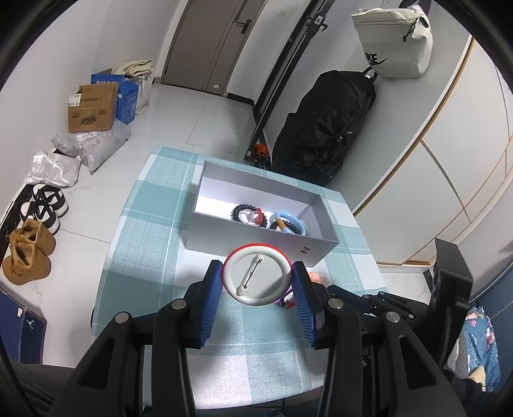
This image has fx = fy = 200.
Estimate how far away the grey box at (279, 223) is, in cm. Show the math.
Real span: about 20.0 cm
Edge pixels: (194, 204), (337, 236)
Span in the image = sqrt((337 - 194)^2 + (236 - 204)^2) = 147 px
Distance = focal length * real span / span in the image = 200 * 20.0 / 147 = 27.2 cm
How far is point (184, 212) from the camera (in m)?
0.251
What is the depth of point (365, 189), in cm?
49.5
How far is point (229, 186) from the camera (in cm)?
27.5
